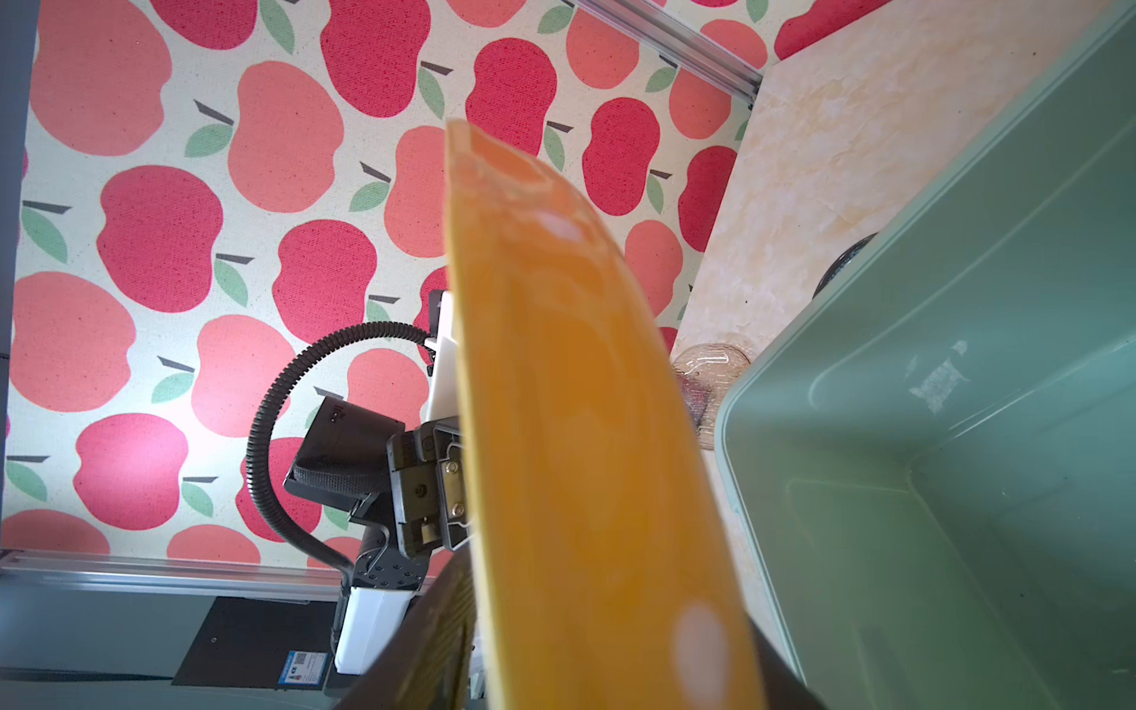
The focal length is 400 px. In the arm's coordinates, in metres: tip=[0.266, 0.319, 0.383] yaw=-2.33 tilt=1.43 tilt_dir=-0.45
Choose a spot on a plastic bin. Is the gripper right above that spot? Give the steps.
Plastic bin: at (929, 422)
Where the gripper would land: right of the image
Error right in the image ≈ -0.043 m
Error up in the image ≈ 0.152 m
Image right, in the arm's axes = (cos(yaw), sin(yaw)) = (cos(-2.33), sin(-2.33)) = (-0.688, -0.725)
Image up, in the arm's axes = (-sin(yaw), cos(yaw)) = (0.725, -0.688)
Move = error right × image right + error up × image up = -0.043 × (-0.688, -0.725) + 0.152 × (0.725, -0.688) = (0.140, -0.073) m
Target = tip + move = (0.266, 0.319) + (0.140, -0.073) = (0.406, 0.246) m
Distance to move = √(0.140² + (-0.073)²) = 0.158 m
Lined up (within 0.02 m)? 0.158 ≥ 0.02, so no
